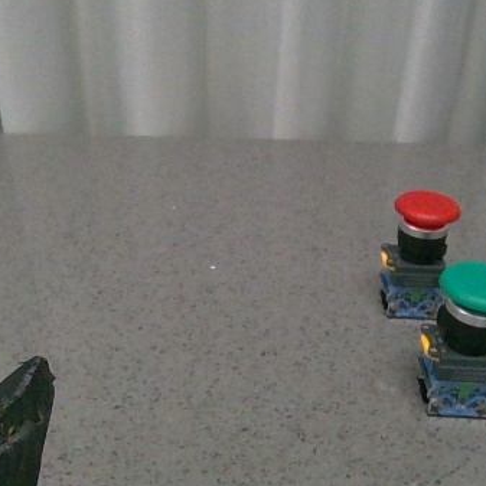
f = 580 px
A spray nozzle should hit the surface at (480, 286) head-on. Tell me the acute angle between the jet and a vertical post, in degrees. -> 7 deg
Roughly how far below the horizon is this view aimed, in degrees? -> 29 deg
